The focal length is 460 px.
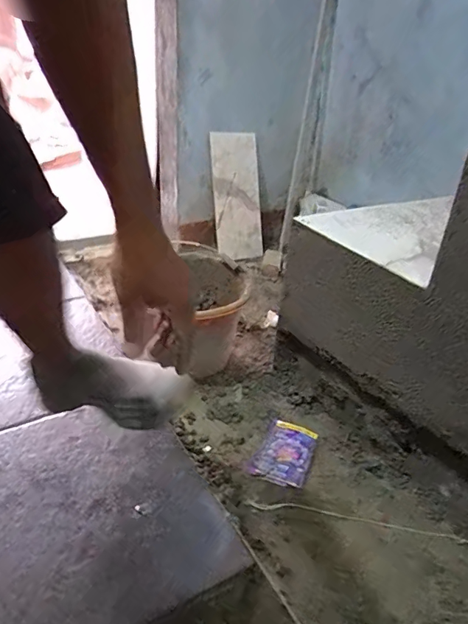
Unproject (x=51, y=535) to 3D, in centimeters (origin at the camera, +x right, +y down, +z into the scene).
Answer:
(-24.4, 30.0, 61.1)

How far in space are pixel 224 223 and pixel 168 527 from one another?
1.085 metres

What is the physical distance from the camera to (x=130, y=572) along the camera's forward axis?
1.911 ft

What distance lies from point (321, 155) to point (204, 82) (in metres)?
0.509

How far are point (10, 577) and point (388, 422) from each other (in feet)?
1.953

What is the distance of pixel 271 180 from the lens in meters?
1.727

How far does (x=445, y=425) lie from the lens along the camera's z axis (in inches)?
26.00

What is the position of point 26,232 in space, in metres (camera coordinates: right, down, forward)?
(-0.179, -0.068, 0.402)

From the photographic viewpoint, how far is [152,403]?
601 millimetres

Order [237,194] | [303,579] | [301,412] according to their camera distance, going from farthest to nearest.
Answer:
[237,194] > [301,412] > [303,579]

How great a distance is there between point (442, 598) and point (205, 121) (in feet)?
4.528

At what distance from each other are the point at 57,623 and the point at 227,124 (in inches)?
55.50

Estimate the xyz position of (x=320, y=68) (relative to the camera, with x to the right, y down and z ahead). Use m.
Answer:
(0.294, -0.828, 1.588)

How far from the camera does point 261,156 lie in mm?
1684

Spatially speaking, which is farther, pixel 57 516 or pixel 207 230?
pixel 207 230

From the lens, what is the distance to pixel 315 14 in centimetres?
154.9

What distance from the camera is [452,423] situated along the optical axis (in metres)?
0.646

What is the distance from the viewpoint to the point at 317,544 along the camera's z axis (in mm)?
679

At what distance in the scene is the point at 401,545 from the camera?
0.679 m

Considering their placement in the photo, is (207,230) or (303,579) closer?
(303,579)

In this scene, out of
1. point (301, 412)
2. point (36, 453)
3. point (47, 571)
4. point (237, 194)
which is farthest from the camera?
point (237, 194)

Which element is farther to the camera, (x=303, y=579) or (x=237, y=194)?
(x=237, y=194)

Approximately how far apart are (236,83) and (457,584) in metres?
1.478
